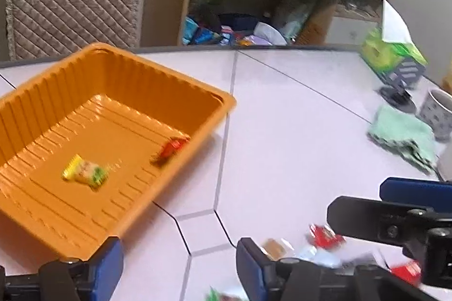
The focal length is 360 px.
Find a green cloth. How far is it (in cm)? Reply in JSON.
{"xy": [403, 136], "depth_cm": 50.3}
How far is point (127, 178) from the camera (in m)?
0.40
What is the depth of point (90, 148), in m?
0.42
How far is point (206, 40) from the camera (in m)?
1.16
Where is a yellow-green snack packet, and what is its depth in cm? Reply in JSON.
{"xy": [85, 173], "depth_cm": 37.6}
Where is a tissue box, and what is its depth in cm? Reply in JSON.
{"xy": [391, 54], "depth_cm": 65.2}
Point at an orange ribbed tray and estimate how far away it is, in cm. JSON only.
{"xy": [7, 112], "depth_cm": 36.7}
